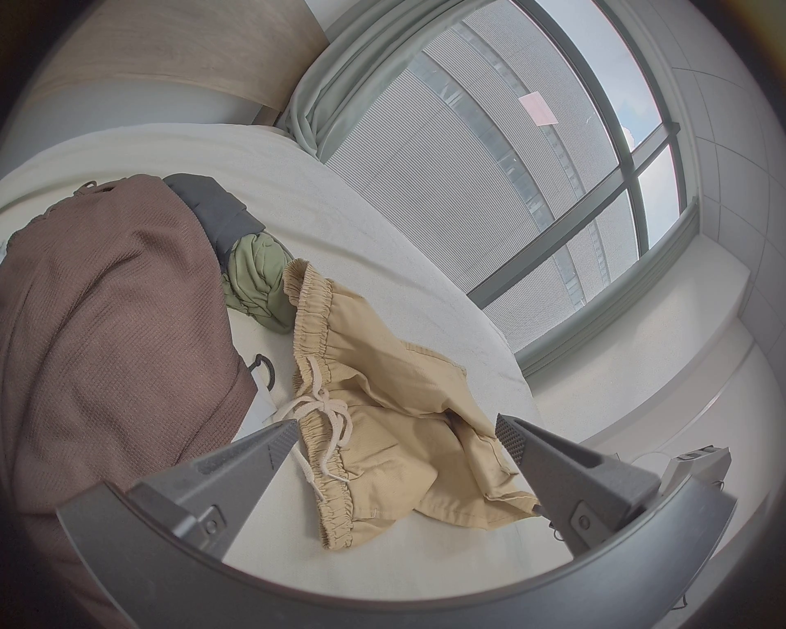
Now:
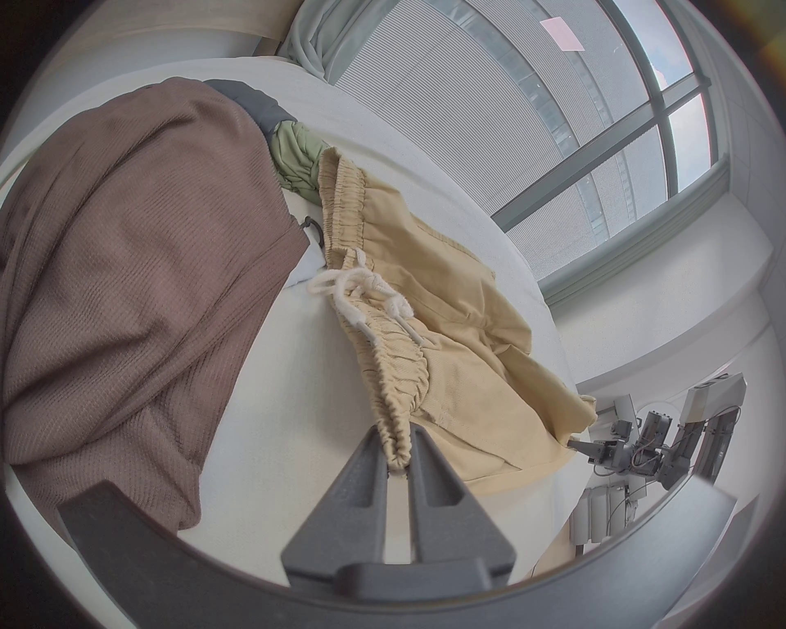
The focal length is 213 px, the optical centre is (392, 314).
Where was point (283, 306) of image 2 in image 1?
hidden
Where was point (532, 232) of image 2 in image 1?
[510, 306]
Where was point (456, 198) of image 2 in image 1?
[434, 283]
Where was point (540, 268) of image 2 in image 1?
[521, 337]
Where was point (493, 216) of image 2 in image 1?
[472, 293]
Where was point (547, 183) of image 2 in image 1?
[524, 258]
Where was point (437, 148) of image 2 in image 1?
[419, 228]
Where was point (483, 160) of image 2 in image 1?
[463, 239]
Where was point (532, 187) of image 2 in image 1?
[509, 262]
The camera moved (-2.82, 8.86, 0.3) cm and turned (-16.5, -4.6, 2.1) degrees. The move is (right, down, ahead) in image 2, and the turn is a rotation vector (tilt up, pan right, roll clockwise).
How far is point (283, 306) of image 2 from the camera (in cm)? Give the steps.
Same point in image 1: hidden, so can't triangulate
Depth by eye ≈ 15.0 cm
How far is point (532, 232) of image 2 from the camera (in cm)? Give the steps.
Same point in image 1: (510, 306)
Lens distortion: too large to triangulate
Depth by eye ≈ 130.1 cm
